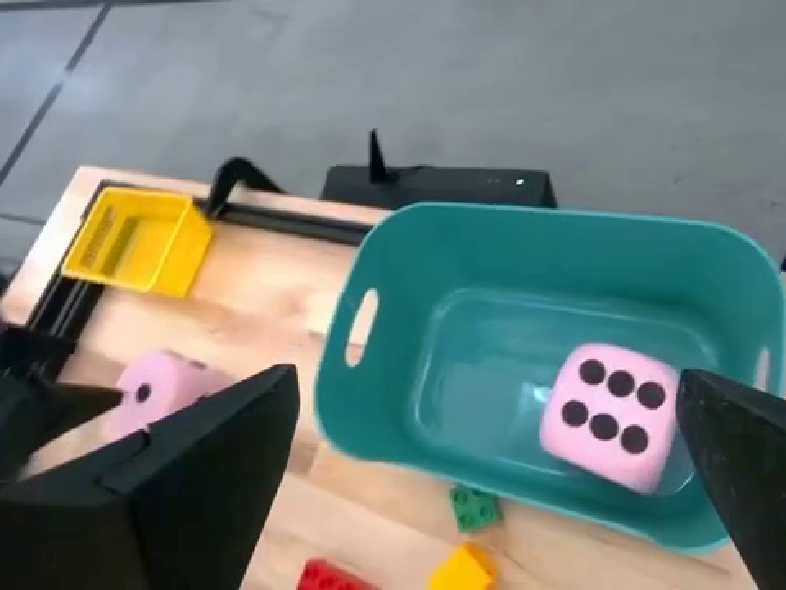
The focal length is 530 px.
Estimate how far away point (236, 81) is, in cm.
218.0
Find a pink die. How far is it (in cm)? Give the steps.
Position in the image: (609, 418)
Opposite edges: (554, 388), (673, 436)
Span in the image = √((673 − 554)² + (436 − 388)²) = 128 px
True span ≈ 7.6 cm
Distance from the camera = focal length × true span / span in the image = 530 × 7.6 / 128 = 31.5 cm
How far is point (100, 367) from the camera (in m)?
0.613
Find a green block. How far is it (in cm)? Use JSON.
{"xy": [475, 505], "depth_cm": 40.5}
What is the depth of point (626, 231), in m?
0.353
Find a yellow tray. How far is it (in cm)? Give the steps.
Position in the image: (143, 236)
Opposite edges: (129, 287), (148, 190)
Span in the image = √((148 − 129)² + (287 − 190)²) = 99 px
True span ≈ 12.0 cm
Distance from the camera = focal length × true span / span in the image = 530 × 12.0 / 99 = 64.2 cm
